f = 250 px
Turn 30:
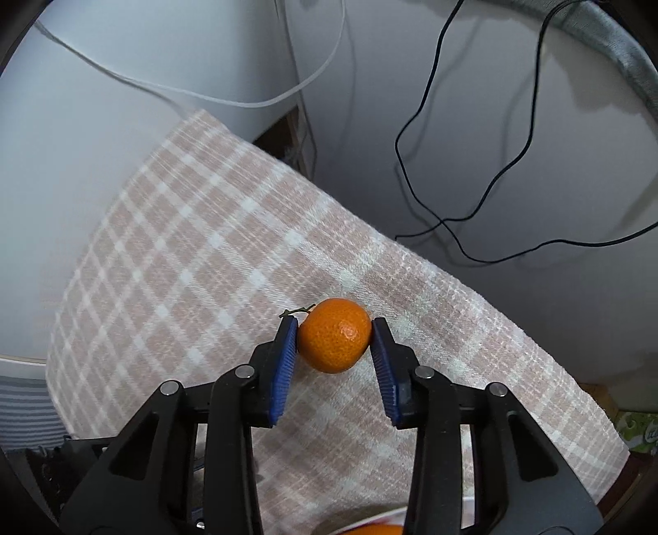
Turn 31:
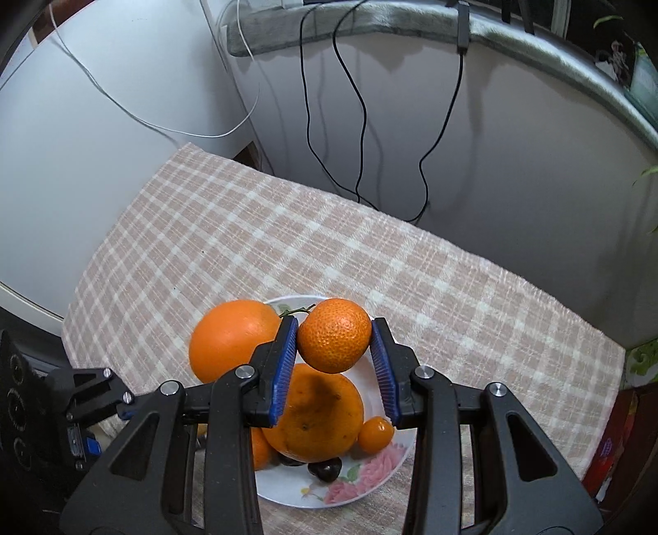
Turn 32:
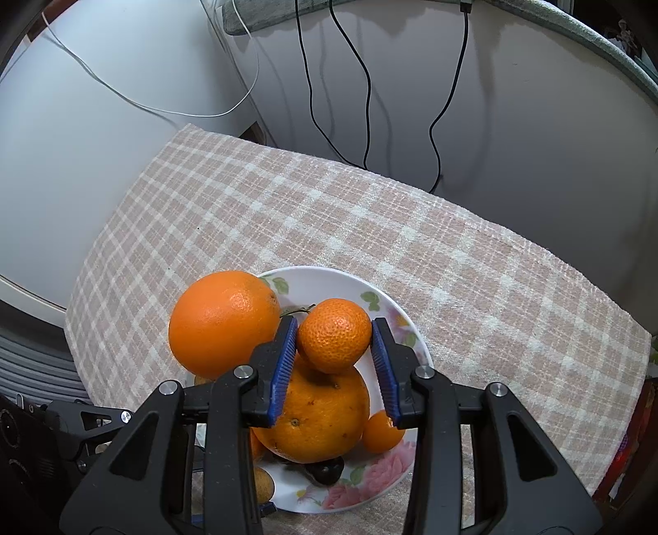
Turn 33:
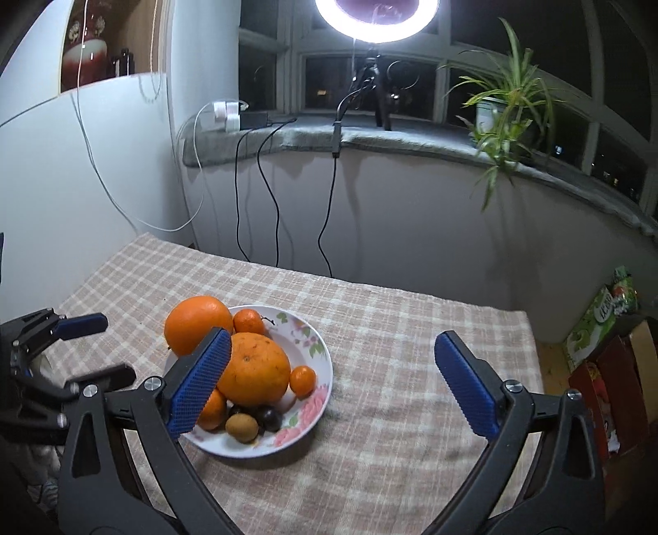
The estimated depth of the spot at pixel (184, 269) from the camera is 39.0 centimeters.
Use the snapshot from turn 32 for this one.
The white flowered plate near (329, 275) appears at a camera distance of 17.0 centimeters.
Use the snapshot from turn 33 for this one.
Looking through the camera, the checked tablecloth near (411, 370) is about 25.4 centimeters away.
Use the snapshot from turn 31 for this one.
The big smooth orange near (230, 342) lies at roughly 14.1 centimeters from the camera.
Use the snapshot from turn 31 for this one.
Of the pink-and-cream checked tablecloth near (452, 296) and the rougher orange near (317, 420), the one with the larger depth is the pink-and-cream checked tablecloth.
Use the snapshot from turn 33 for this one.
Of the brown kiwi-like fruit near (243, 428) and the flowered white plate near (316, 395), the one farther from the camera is the flowered white plate.
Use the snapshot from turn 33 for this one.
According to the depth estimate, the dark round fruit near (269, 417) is 17.9 centimeters from the camera.
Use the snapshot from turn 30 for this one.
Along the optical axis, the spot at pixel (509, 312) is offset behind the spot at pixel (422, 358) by 30.1 centimeters.
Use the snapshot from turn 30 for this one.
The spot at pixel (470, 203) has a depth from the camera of 32.5 centimeters.
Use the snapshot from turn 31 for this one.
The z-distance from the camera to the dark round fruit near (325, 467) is 13.6 centimeters.
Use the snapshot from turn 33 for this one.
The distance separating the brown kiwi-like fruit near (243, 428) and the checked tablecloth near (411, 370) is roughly 18.6 centimeters.
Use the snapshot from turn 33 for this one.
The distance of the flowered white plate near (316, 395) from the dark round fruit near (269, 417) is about 4.8 centimeters.
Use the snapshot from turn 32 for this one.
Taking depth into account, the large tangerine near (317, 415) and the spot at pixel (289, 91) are 51.9 centimeters apart.
